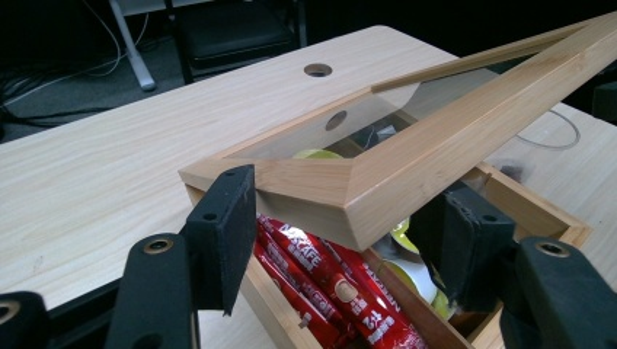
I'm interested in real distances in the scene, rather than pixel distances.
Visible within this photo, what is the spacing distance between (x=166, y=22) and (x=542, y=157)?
2317mm

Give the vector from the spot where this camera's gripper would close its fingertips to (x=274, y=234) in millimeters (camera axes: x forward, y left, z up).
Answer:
(115, 34, -36)

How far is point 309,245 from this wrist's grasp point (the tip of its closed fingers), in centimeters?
11.2

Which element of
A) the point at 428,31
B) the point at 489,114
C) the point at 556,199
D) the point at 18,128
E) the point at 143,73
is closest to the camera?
the point at 489,114

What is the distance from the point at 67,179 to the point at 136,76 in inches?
63.17

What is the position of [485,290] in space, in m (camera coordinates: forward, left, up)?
(0.068, -0.039, -0.025)

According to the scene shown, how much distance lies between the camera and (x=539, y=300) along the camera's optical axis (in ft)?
0.173

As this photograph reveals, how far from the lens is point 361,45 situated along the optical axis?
623mm

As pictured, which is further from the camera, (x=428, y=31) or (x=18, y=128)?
(x=18, y=128)

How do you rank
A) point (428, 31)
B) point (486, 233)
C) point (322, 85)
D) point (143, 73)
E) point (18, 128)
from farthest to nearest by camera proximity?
point (143, 73)
point (18, 128)
point (428, 31)
point (322, 85)
point (486, 233)

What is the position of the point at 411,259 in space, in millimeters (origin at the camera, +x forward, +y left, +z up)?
(232, -75, -63)

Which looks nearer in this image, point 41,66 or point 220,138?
point 220,138

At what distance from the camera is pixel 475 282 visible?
2.64 inches

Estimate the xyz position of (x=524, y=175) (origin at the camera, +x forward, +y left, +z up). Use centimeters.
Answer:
(37.8, -26.0, -0.1)

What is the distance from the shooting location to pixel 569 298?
0.162ft

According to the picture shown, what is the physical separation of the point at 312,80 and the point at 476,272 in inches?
19.55

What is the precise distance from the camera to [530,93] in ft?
0.298

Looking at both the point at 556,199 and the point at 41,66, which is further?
the point at 41,66

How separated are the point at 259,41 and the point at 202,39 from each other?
197 millimetres

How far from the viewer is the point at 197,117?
1.477ft

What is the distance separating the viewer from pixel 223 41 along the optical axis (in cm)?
109.3

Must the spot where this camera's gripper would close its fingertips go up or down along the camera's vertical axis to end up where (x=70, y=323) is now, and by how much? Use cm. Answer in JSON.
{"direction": "down", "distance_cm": 2.1}

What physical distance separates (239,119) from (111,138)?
0.168 metres

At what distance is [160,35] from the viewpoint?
211.7cm

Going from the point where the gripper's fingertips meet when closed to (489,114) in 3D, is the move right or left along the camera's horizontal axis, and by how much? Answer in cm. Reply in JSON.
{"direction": "right", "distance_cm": 3.7}

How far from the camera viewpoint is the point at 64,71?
5.707 feet

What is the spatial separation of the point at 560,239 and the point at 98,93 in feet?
6.374
